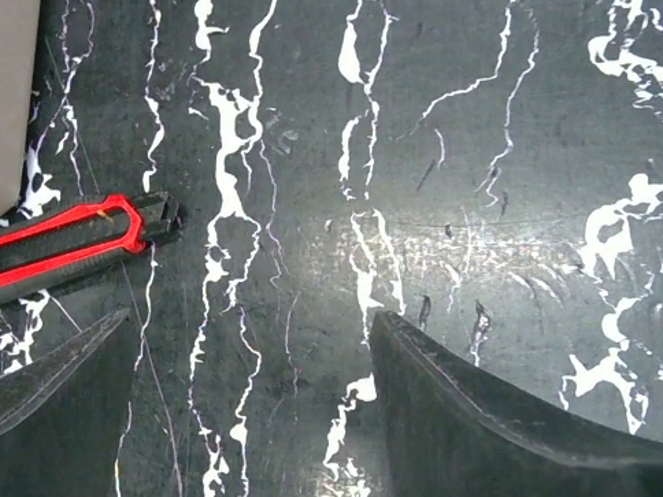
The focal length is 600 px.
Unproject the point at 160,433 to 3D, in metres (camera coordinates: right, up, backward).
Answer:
(-0.074, -0.080, -0.249)

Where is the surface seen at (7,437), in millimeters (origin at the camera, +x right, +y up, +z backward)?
(-41, -24, -70)

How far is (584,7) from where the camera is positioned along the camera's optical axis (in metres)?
0.248

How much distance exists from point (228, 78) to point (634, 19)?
0.544ft

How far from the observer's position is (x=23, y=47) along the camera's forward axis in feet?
0.856

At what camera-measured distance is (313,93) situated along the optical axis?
0.852ft

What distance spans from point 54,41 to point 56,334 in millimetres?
146

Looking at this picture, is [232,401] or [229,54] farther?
[229,54]

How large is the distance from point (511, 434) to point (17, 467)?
63 millimetres

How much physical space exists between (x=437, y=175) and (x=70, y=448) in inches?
7.35

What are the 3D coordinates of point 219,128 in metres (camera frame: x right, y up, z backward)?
(-0.051, 0.054, -0.264)

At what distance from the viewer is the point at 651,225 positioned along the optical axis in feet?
0.769

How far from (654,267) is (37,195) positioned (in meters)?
0.264

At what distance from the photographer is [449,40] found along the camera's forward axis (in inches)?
10.01

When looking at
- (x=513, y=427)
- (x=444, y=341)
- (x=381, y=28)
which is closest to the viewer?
(x=513, y=427)

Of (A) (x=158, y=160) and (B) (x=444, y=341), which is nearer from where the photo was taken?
(B) (x=444, y=341)

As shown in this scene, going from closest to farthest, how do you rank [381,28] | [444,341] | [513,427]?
[513,427] < [444,341] < [381,28]

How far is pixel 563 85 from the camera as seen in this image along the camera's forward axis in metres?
0.245

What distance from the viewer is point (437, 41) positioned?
0.255 meters

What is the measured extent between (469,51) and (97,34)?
17.4cm

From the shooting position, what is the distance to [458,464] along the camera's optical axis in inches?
3.44

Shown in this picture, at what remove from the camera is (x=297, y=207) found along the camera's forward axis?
9.99 inches

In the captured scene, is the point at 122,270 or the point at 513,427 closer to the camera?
the point at 513,427
